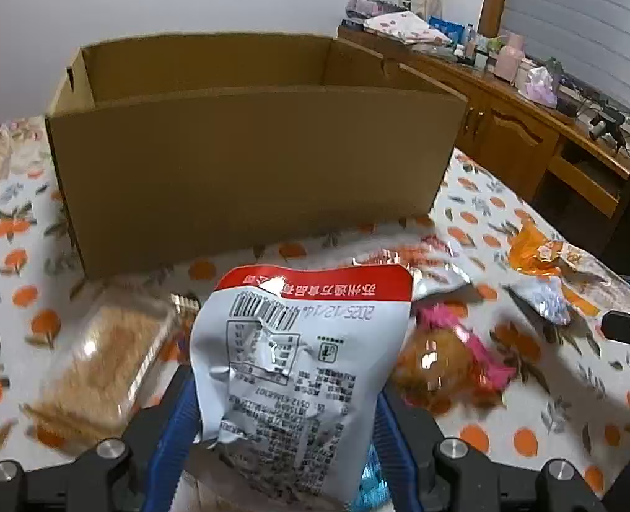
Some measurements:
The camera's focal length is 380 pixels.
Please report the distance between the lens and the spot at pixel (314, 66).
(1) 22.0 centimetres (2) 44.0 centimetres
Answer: 2
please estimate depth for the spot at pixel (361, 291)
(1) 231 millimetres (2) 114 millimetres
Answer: 2
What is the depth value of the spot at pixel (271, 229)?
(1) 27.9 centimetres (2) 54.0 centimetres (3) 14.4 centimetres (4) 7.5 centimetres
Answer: 1
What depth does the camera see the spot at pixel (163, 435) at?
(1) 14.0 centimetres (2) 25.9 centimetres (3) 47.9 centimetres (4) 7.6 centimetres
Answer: 4
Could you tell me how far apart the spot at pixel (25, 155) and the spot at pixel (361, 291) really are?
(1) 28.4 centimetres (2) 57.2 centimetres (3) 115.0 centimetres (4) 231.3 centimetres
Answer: 3
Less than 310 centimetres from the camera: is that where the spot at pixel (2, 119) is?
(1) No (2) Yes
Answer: 2
